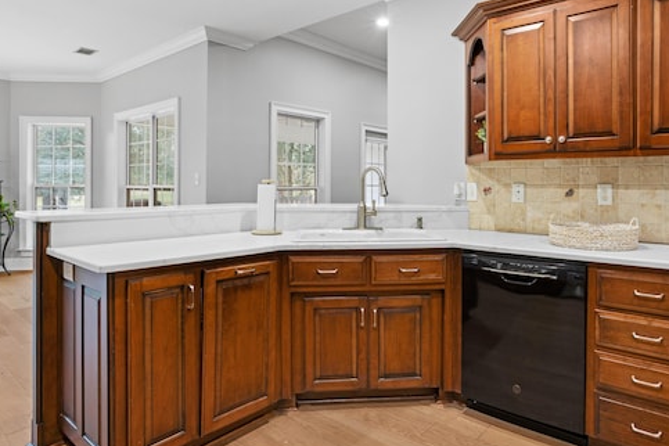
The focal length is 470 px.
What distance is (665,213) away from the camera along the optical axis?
2.32 metres

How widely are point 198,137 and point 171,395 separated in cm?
312

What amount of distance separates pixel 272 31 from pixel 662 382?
13.5 feet

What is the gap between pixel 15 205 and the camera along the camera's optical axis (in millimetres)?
6731

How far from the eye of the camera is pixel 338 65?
554 cm

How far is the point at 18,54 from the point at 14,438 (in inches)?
200

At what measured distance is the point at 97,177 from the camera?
268 inches

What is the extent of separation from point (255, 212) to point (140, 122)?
3.72 metres

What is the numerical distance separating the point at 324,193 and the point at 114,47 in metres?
2.85

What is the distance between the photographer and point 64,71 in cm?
653

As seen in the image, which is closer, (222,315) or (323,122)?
(222,315)

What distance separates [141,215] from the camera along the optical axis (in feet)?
8.40

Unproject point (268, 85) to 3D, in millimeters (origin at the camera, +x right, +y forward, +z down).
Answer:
(-692, 4952, -1457)

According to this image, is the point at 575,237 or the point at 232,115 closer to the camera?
the point at 575,237

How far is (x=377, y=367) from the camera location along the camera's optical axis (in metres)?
2.52

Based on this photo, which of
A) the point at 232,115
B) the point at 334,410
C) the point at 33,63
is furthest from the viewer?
the point at 33,63

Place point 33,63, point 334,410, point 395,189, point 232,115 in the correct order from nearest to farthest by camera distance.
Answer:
point 334,410, point 395,189, point 232,115, point 33,63

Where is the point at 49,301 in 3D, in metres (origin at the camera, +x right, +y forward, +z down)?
(-1.27, 2.20, 0.35)

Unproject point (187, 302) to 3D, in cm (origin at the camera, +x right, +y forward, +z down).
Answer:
(-62, 206, 34)

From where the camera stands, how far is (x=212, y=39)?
14.9ft

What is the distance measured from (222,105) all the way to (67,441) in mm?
3207

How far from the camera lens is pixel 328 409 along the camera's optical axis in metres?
2.58
